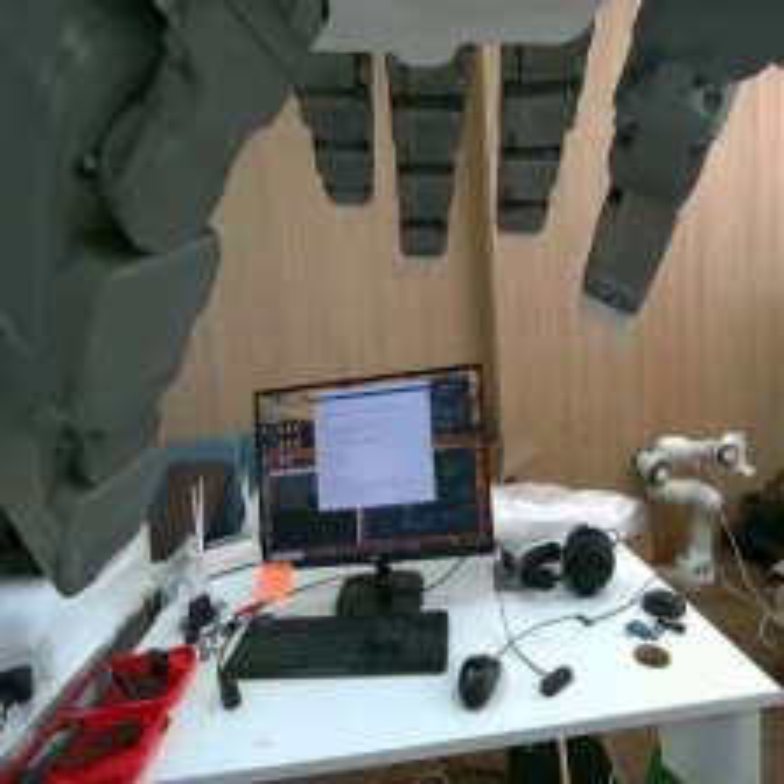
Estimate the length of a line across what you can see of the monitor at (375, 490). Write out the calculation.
True size ≈ 51.1 cm
Endpoints: (259, 498), (483, 484)
Size in pixels = √((483 - 259)² + (498 - 484)²) = 224 px
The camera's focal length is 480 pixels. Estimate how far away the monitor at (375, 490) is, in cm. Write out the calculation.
Distance = focal length · true size / size in pixels = 480 · 51.1 / 224 = 109.5 cm
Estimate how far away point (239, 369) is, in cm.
268.8
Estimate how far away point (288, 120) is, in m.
2.618
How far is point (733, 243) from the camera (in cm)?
258.0
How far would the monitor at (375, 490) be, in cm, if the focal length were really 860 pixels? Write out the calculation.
Distance = focal length · true size / size in pixels = 860 · 51.1 / 224 = 196.2 cm
